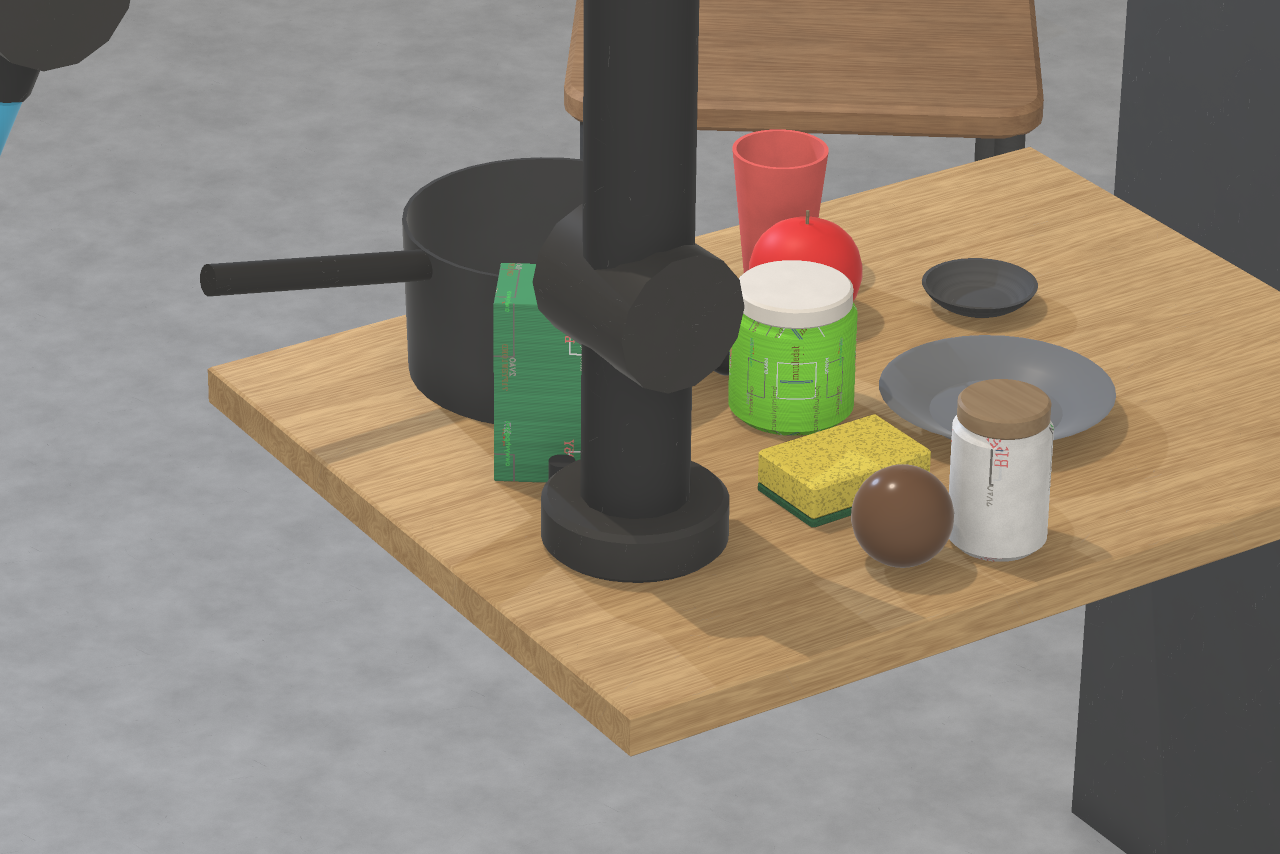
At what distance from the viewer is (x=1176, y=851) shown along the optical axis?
369.4cm

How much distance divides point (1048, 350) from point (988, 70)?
1.02 m

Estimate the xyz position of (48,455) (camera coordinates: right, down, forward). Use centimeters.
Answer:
(-58.5, 2.8, 436.4)

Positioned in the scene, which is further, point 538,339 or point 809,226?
point 809,226

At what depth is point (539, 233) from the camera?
316.7 cm

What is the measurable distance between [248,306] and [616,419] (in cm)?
189.7

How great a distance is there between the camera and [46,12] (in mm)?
2365

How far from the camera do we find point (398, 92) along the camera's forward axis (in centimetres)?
516.3

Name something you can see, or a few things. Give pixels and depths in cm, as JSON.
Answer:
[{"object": "plate", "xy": [971, 359], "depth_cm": 309.8}, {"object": "sponge", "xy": [833, 467], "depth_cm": 291.6}]

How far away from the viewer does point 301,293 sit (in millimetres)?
4691

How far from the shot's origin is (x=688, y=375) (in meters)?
2.79

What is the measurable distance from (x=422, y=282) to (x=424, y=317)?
0.03m

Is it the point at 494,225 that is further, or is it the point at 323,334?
the point at 323,334

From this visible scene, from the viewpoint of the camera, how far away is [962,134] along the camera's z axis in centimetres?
401.2

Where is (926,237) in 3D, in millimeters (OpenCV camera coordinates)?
(215, -142, 3302)

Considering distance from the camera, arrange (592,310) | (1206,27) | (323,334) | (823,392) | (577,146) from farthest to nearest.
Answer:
(577,146)
(323,334)
(1206,27)
(823,392)
(592,310)

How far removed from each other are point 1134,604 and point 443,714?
0.66 meters

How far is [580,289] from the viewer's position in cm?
277.8
